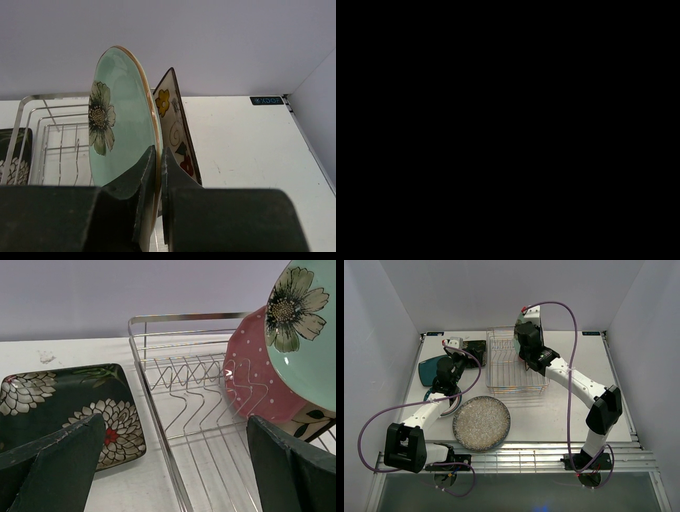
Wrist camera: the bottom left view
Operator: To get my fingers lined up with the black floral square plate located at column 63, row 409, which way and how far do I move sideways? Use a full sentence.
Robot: The horizontal offset in the image from the tool tip to the black floral square plate located at column 63, row 409 is 18.8 centimeters to the left.
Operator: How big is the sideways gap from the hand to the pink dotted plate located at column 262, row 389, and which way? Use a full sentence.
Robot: Measured sideways from the fingers, the position of the pink dotted plate located at column 262, row 389 is 13.6 centimeters to the right.
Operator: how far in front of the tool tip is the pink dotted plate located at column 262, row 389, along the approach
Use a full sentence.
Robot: Counting only the direction the gripper points, the pink dotted plate located at column 262, row 389 is ahead of the jaw tips by 20.0 centimeters.
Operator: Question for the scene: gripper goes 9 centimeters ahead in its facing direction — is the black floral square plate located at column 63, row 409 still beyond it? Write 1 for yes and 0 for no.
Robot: 1
